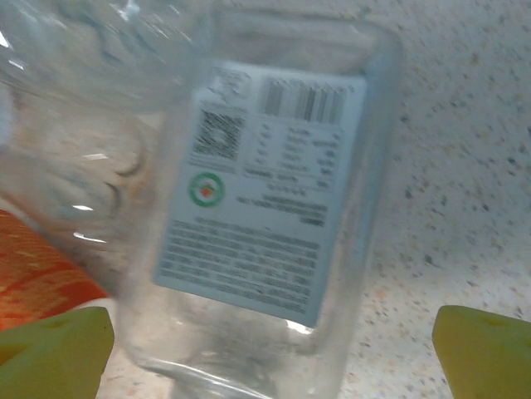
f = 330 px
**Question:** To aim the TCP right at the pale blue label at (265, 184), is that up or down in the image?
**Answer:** Should be up.

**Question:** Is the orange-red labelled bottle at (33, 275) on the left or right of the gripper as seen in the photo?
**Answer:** Left, I think.

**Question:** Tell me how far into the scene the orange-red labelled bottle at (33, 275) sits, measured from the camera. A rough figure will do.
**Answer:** Looks like 13 centimetres.

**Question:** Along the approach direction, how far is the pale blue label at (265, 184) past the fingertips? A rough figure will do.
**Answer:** Close to 4 centimetres.

